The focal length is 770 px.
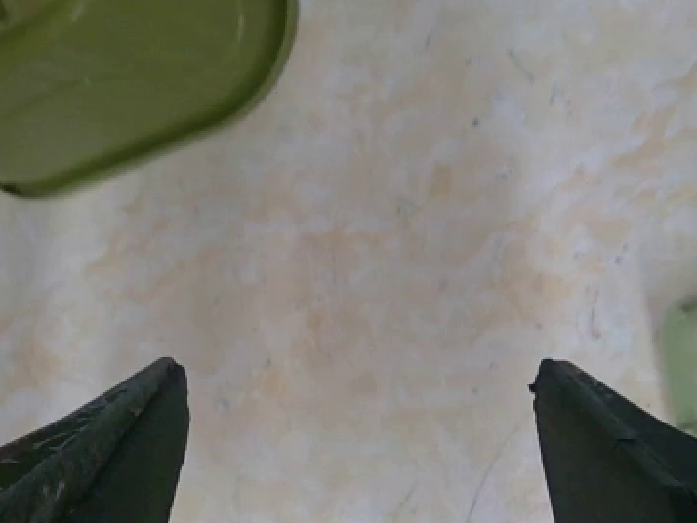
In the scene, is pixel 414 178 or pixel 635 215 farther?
pixel 414 178

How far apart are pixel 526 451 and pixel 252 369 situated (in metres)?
0.174

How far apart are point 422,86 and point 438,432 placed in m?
0.198

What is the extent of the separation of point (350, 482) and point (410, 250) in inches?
5.55

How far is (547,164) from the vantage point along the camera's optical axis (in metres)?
0.412

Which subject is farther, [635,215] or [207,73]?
[207,73]

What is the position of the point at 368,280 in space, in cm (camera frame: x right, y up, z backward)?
(1.2, -1.1, -45.0)

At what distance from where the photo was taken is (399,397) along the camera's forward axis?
1.441 ft

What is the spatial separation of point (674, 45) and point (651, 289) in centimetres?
12.7

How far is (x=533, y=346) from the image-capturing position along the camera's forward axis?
1.345 feet

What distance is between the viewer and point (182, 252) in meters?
0.502

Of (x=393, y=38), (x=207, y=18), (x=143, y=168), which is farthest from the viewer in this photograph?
(x=143, y=168)

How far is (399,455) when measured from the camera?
1.435ft

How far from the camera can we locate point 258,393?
0.475 meters

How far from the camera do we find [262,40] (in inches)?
18.06

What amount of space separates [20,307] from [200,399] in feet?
0.533

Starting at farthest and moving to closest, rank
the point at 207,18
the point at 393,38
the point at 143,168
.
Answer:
the point at 143,168 → the point at 393,38 → the point at 207,18

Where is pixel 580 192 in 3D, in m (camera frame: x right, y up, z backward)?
(0.124, 0.037, -0.404)

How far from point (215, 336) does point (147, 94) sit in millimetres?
153

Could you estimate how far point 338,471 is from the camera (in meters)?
0.452

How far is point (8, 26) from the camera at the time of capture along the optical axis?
0.366 m

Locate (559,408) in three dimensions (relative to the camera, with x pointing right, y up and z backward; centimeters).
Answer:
(3.7, -2.5, -13.0)

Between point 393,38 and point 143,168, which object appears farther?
point 143,168
